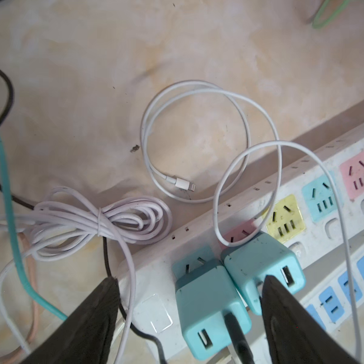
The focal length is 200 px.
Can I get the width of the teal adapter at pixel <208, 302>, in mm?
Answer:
40 millimeters
